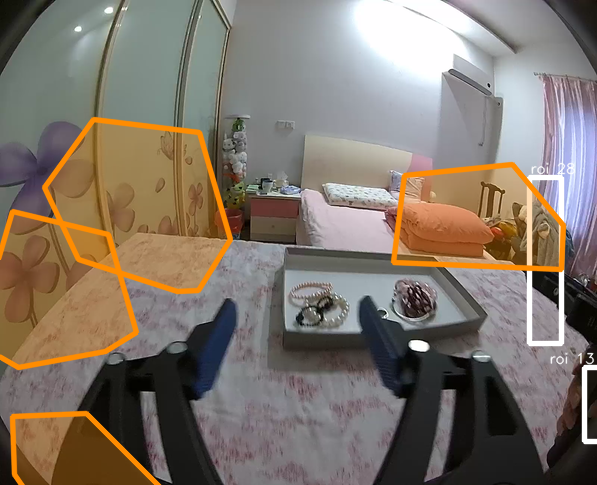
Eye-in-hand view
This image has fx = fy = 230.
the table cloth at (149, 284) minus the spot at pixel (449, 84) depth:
-5 feet
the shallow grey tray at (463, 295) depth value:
1 foot
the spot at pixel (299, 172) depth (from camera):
7 feet
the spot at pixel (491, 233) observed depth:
4 feet
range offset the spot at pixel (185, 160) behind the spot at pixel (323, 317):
4 feet
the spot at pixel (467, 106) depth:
6 feet
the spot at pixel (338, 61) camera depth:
6 feet
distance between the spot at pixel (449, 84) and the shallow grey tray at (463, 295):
10 feet
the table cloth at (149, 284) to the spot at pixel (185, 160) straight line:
5 feet
